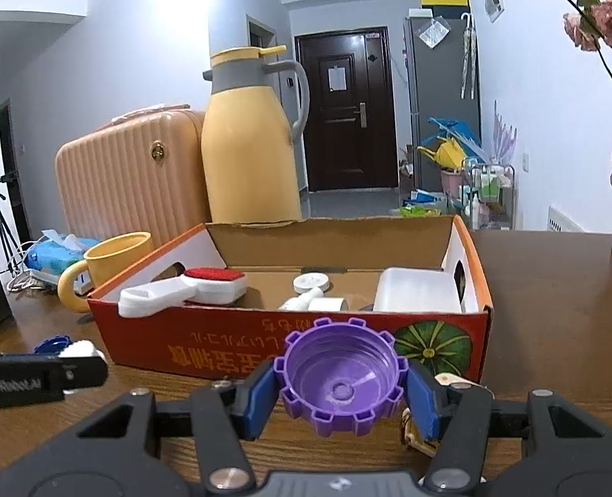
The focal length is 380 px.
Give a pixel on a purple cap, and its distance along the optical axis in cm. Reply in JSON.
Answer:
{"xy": [341, 383], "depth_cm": 13.9}

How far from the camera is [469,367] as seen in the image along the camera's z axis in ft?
0.714

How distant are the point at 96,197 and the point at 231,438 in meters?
0.627

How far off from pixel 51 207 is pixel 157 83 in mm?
1920

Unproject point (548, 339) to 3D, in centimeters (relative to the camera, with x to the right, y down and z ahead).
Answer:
(21.1, 7.6, 27.3)

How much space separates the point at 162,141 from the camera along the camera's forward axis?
51.8cm

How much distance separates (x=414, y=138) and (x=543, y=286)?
2.732 metres

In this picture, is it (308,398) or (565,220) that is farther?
(565,220)

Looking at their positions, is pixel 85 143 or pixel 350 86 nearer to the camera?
pixel 85 143

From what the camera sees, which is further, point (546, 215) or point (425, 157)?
point (425, 157)

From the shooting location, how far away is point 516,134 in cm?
170.8

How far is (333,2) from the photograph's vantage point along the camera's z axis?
3967 mm

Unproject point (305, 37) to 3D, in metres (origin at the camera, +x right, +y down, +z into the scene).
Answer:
(-0.063, -2.679, 4.240)

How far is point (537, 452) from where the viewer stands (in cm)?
5.4

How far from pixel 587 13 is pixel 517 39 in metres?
1.548

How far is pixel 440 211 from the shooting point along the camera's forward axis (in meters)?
2.594

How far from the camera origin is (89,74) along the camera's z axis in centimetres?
278.6

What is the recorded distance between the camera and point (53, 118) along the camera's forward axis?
9.964 feet
